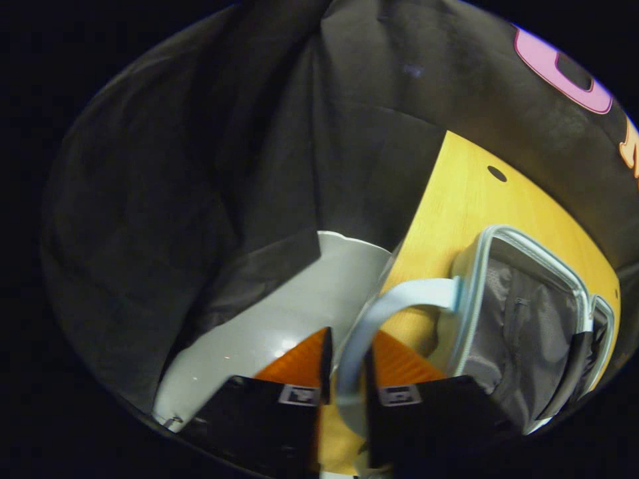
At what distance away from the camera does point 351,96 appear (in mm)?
432

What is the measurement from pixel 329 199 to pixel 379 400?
2.628 ft

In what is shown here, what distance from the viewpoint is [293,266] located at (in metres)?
0.86

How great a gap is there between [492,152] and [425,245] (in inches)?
18.34

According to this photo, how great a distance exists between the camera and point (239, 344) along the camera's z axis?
0.71m

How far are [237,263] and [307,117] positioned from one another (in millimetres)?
570

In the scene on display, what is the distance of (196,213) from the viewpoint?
44.1 cm

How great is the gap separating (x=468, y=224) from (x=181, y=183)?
1.668 ft

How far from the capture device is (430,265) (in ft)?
0.65

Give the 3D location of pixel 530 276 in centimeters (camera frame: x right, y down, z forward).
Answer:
(25.4, 5.1, 15.8)

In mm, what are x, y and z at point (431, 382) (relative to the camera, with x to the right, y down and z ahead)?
(41, 64, 57)

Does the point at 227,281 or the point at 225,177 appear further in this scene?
the point at 227,281

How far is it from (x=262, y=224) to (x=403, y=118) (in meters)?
0.55

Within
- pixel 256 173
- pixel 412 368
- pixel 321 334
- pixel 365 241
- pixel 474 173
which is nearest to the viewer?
pixel 412 368

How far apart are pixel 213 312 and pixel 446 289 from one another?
79.8 cm

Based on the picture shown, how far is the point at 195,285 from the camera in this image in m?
0.56

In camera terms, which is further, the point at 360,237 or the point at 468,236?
the point at 360,237

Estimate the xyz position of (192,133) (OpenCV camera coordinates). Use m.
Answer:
(-0.246, -0.221, 0.298)

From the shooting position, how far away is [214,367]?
2.107ft

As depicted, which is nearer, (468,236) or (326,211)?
(468,236)

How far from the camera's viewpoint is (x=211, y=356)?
26.27 inches

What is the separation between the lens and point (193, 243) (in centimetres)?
47.9

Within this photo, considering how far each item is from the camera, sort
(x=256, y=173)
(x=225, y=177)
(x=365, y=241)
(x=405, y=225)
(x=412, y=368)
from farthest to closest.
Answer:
1. (x=365, y=241)
2. (x=405, y=225)
3. (x=256, y=173)
4. (x=225, y=177)
5. (x=412, y=368)
